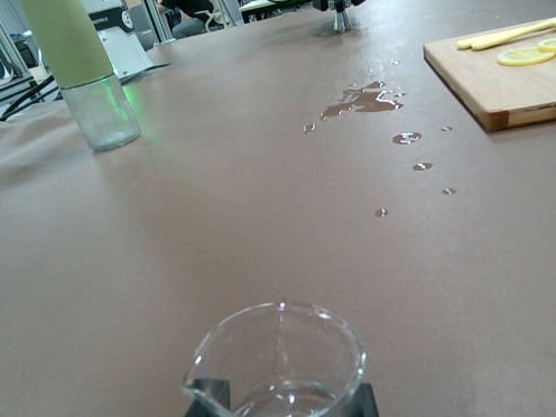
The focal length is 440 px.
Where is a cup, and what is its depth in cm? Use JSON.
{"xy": [289, 359], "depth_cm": 17.1}
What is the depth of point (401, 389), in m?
0.178
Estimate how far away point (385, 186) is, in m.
0.327
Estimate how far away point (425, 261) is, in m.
0.243
